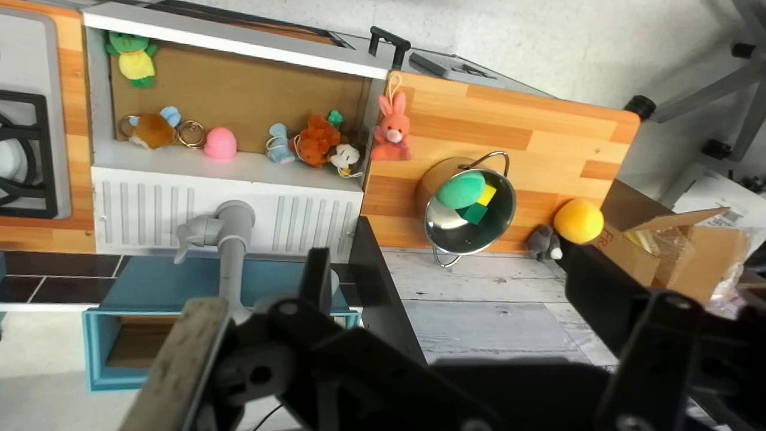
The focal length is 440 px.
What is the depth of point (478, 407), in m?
0.07
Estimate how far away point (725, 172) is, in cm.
156.9
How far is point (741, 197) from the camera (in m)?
1.46
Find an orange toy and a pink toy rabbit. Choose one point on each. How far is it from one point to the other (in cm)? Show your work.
Orange toy: pixel (318, 138), depth ≈ 58.5 cm
Pink toy rabbit: pixel (392, 150), depth ≈ 53.7 cm
Offset across the image ≈ 10.1 cm
Depth offset = 58.5 - 53.7 = 4.8 cm
Straight-line distance = √(offset across the image² + depth offset²) = √(10.1² + 4.8²) = 11.2 cm
